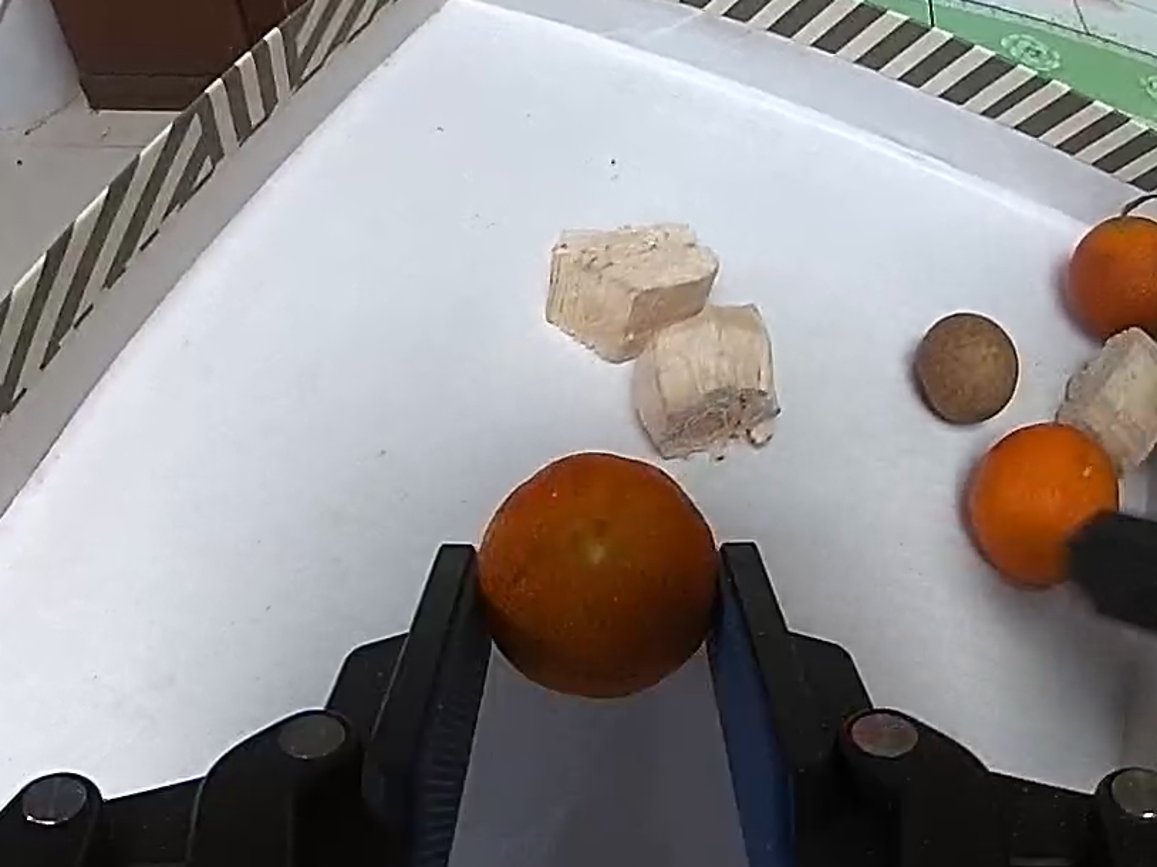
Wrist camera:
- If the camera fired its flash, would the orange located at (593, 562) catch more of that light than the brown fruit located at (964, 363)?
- yes
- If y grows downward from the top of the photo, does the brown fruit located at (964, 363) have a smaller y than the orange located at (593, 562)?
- yes
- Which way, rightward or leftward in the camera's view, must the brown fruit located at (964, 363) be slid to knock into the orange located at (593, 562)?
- leftward
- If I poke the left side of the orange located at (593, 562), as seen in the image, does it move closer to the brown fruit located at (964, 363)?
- yes
